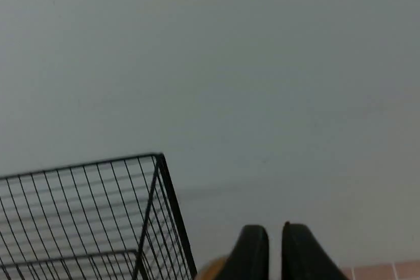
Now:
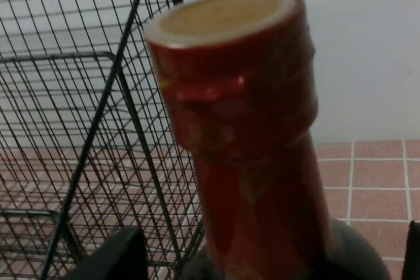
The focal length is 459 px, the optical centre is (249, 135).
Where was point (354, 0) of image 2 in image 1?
[292, 170]
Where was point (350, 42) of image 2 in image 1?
[294, 200]
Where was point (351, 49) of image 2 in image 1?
[296, 205]
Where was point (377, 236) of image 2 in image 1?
out of view
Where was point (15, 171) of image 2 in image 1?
out of view
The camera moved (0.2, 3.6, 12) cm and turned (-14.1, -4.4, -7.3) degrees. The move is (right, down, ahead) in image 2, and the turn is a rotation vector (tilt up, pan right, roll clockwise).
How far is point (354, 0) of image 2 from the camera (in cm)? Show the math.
In image 1: (292, 170)
Lens distortion: small
Without the rotation = (292, 170) rotated by (14.1, 4.4, 7.3) degrees = (331, 64)
Shift in y = 64 - 0 = 64 px
Pixels from centre = 64 - 135 = -71 px
Depth = (focal length * move down - pixels from centre * move ahead) / shift = (459 * 3.6 - (-71) * 12) / 64 = (1652.4 - (-852)) / 64 = 2504.4 / 64 = 39.1 cm
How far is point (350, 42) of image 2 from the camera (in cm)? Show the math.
In image 1: (294, 200)
Lens distortion: small
Without the rotation = (294, 200) rotated by (14.1, 4.4, 7.3) degrees = (328, 94)
Shift in y = 94 - 42 = 52 px
Pixels from centre = 94 - 135 = -41 px
Depth = (focal length * move down - pixels from centre * move ahead) / shift = (459 * 3.6 - (-41) * 12) / 52 = (1652.4 - (-492)) / 52 = 2144.4 / 52 = 41.2 cm
